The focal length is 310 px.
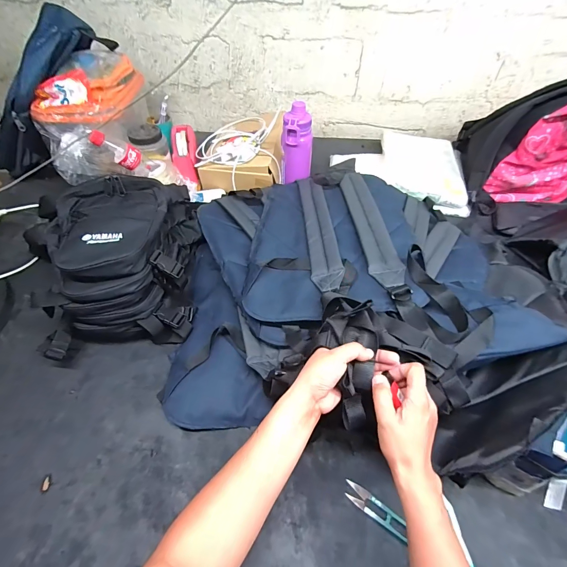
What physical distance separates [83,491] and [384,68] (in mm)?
1241

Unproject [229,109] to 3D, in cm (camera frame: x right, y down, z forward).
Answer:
(-19.4, -62.2, 109.0)

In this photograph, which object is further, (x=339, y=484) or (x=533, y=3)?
(x=533, y=3)

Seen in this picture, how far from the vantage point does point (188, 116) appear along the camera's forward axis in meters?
1.137

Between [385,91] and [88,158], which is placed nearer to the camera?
[88,158]

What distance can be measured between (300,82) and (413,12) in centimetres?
35.4

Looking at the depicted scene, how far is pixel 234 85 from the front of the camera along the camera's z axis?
1034 mm

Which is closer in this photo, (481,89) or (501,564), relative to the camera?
(501,564)

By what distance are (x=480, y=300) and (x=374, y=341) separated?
20.2 centimetres

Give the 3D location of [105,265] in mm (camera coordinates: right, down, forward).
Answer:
(-278, -28, 477)

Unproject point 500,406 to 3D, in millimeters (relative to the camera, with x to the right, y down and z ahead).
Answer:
(280, 159, 395)

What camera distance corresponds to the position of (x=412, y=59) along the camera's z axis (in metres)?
0.924

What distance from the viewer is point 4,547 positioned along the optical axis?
1.266 ft

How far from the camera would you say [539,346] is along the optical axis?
16.17 inches

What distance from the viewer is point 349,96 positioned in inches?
40.06

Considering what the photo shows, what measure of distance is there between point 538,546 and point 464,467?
18.6cm

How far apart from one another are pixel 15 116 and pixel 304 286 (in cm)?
82.8

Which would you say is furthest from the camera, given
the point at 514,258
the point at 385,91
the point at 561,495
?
the point at 385,91

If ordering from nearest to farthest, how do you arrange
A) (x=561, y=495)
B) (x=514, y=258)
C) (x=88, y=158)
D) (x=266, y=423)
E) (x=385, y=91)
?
1. (x=266, y=423)
2. (x=561, y=495)
3. (x=514, y=258)
4. (x=88, y=158)
5. (x=385, y=91)

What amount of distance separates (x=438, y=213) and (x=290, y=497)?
0.630 metres

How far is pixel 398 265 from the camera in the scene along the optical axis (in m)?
0.511

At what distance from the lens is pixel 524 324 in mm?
422

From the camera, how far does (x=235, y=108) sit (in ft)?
3.566
